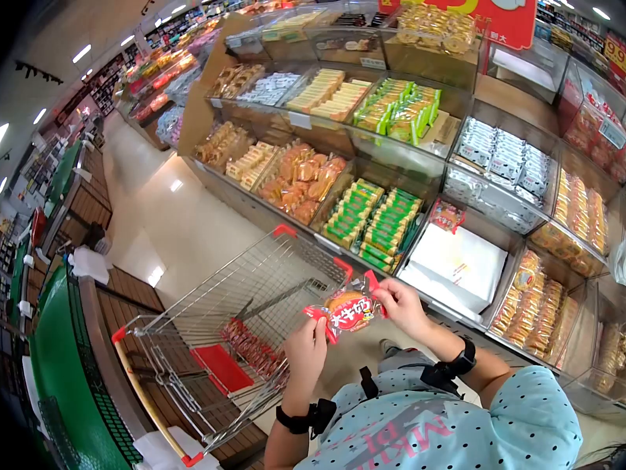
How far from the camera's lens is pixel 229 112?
1.16 metres

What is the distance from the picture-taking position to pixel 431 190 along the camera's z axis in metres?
0.70

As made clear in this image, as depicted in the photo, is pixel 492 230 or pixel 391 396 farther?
pixel 492 230

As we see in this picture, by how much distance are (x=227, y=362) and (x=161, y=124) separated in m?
1.78

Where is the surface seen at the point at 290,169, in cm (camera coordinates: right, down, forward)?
(-8.0, -23.1, 83.6)

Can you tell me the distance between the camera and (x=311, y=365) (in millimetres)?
324

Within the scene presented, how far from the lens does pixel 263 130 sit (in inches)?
43.81

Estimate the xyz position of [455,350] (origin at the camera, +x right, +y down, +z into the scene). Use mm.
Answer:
(213, 180, 290)

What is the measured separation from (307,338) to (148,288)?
1834mm

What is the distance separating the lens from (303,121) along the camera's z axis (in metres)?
0.70

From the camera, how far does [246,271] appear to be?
3.035 feet

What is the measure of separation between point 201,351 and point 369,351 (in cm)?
85.9

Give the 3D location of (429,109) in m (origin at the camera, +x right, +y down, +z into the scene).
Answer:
(0.326, -0.359, 0.557)

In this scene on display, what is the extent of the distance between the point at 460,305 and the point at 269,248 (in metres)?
0.73

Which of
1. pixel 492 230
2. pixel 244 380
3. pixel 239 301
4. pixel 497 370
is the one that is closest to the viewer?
pixel 497 370

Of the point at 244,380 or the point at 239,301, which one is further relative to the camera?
the point at 239,301

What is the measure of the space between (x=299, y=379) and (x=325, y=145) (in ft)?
2.51

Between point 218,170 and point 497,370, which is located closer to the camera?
point 497,370

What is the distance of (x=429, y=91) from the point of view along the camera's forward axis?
1.896ft

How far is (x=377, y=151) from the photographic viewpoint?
700mm

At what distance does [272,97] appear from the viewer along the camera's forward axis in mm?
822

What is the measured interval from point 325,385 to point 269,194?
106.1cm

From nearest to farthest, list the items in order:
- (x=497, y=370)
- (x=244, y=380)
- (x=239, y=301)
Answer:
1. (x=497, y=370)
2. (x=244, y=380)
3. (x=239, y=301)
